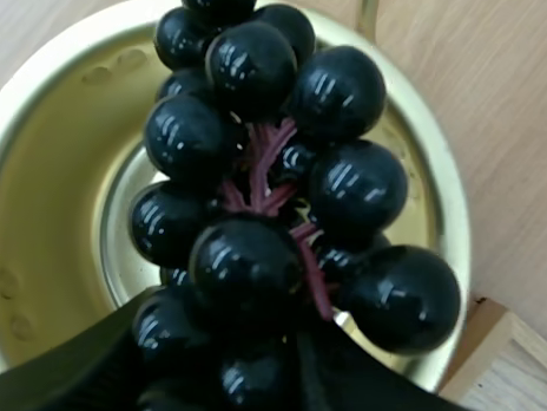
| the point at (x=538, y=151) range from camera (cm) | 21 |
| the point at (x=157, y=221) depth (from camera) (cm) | 10 |
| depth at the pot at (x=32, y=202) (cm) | 17 |
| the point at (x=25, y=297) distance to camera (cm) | 17 |
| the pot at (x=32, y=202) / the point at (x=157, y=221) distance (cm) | 10 |
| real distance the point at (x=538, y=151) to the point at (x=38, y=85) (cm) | 21 |
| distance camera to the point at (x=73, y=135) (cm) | 18 |
